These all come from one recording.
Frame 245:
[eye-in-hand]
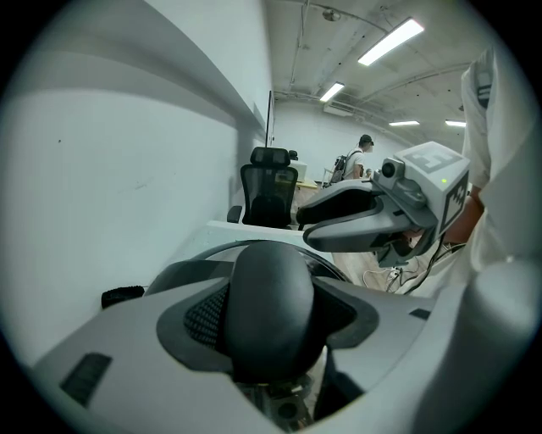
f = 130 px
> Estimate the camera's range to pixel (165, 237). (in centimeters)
42.9
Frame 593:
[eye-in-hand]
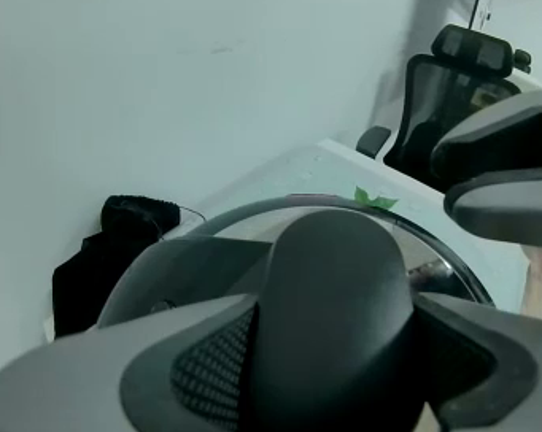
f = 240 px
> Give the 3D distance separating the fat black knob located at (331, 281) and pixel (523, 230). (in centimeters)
8.3
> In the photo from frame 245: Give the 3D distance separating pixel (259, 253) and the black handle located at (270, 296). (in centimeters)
3.8
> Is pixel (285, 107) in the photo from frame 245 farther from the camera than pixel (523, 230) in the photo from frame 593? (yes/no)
yes
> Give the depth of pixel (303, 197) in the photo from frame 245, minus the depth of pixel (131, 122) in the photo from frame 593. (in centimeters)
305.8
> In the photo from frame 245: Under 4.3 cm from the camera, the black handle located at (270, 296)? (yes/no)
no
